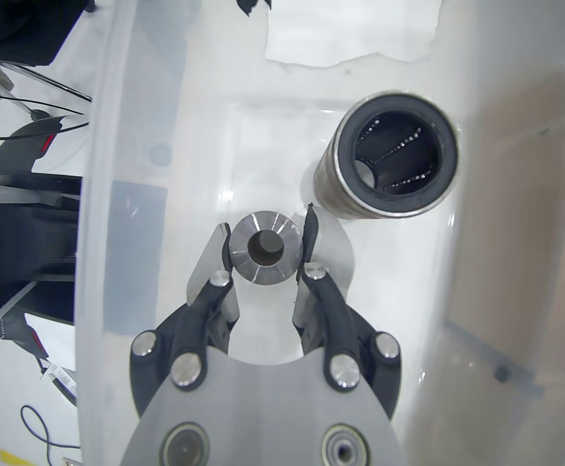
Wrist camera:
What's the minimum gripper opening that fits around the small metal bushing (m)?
0.037
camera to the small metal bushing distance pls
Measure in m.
0.105
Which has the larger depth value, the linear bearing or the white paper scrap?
white paper scrap
